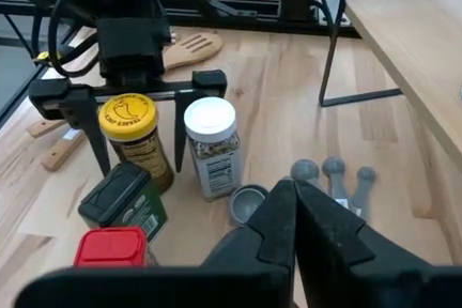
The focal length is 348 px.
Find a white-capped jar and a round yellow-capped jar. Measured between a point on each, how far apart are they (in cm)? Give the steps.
White-capped jar: pixel (211, 143), depth ~ 30.1 cm
Round yellow-capped jar: pixel (136, 136), depth ~ 29.1 cm
Offset in the image plane ~ 6.2 cm
Depth offset = 30.1 - 29.1 = 1.0 cm
Straight-line distance = sqrt(offset in the image plane**2 + depth offset**2) = sqrt(6.2**2 + 1.0**2) = 6.3 cm
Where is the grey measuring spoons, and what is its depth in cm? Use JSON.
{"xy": [332, 176], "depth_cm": 38.2}
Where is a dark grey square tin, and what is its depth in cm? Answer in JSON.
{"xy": [122, 202], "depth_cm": 27.7}
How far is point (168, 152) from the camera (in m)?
0.41
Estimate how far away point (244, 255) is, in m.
0.06
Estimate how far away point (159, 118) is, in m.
0.45
